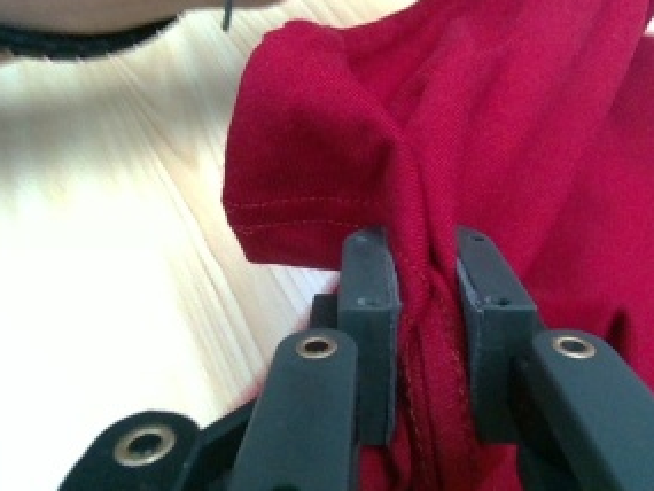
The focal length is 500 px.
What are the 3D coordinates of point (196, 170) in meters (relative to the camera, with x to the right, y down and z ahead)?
(-0.062, -0.036, 0.243)

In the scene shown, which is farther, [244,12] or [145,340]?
[244,12]

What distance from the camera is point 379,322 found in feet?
0.256

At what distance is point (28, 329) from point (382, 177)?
6.11 inches

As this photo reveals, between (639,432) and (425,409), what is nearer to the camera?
(639,432)

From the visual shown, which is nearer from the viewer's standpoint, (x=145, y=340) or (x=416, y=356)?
(x=416, y=356)

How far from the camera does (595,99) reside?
0.156m

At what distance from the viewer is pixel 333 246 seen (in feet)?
0.453

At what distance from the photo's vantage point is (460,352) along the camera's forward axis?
84 millimetres

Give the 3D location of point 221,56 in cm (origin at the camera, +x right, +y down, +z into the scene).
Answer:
(-6.3, -11.5, 30.6)

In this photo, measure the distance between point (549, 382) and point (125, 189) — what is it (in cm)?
21.7

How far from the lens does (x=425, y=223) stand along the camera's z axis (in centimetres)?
9.5

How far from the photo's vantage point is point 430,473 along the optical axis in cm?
8.4

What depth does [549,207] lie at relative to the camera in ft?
0.475

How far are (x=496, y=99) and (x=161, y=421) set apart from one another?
111 millimetres

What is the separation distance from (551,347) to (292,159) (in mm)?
75

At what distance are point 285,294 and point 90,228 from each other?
94mm

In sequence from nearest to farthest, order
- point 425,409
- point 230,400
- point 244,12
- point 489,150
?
point 425,409
point 489,150
point 230,400
point 244,12

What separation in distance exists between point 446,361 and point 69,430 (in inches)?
5.47

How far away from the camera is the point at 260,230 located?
142 mm

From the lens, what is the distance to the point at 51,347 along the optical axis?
0.188 m

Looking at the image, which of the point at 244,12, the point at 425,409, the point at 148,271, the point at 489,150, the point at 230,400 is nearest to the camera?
the point at 425,409

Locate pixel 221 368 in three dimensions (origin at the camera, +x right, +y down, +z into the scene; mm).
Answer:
(-36, 43, 179)
